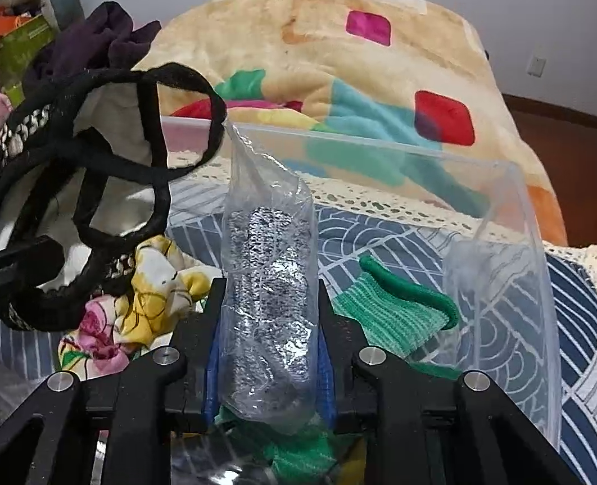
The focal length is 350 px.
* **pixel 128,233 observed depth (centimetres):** 13.4
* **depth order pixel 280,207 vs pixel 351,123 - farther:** pixel 351,123
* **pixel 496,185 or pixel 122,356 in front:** pixel 122,356
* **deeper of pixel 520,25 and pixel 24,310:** pixel 520,25
